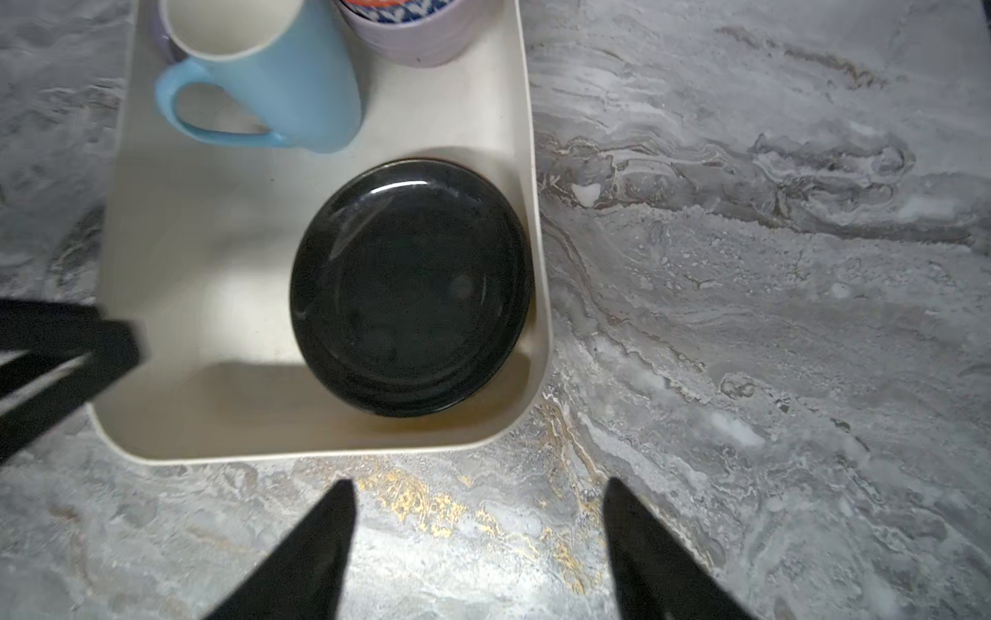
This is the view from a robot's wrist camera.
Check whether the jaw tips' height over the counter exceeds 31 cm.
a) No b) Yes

a

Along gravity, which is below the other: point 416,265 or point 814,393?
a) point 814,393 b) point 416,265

a

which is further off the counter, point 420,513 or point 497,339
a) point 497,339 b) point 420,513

a

